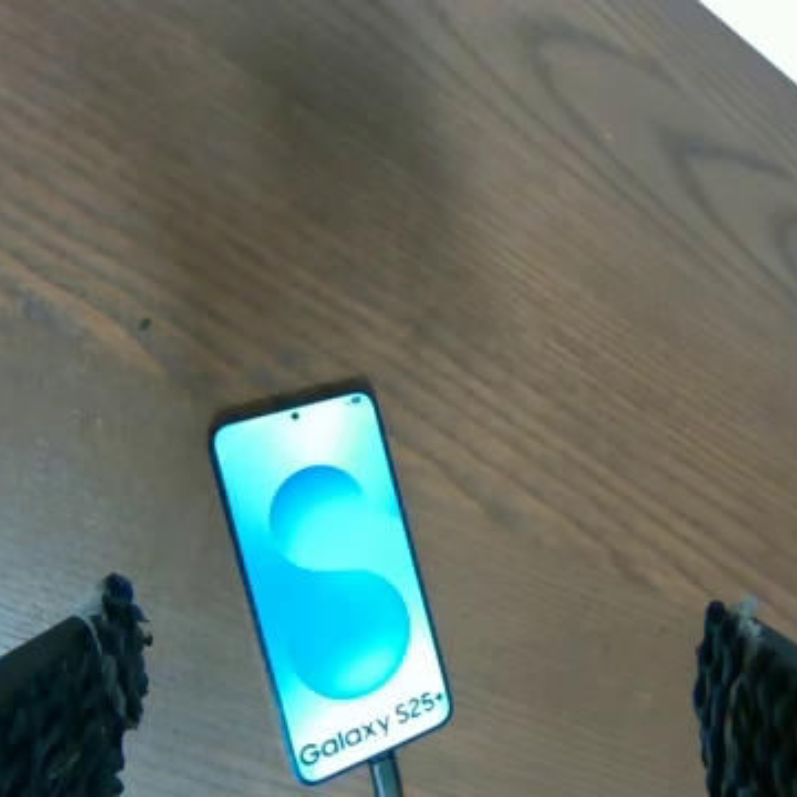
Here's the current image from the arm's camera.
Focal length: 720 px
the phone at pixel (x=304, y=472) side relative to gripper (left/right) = Left
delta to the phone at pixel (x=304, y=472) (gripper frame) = Left 5.1 cm, down 9.0 cm, forward 18.9 cm
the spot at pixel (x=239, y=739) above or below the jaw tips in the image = Below
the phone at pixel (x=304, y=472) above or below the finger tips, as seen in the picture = Above
